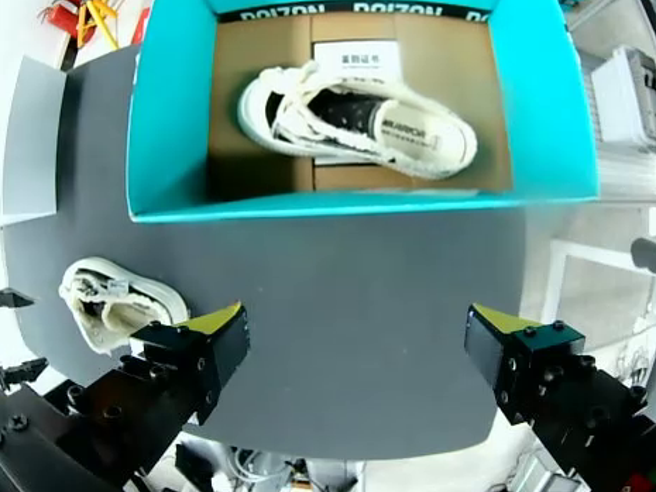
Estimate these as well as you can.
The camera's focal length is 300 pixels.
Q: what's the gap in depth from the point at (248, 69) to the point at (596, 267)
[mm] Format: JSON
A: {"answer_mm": 63}
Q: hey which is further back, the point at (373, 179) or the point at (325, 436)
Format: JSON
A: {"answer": "point at (325, 436)"}
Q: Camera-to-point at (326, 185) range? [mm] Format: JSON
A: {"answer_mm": 344}
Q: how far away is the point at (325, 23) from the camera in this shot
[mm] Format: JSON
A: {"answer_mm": 311}
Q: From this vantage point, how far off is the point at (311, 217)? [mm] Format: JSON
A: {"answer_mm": 351}
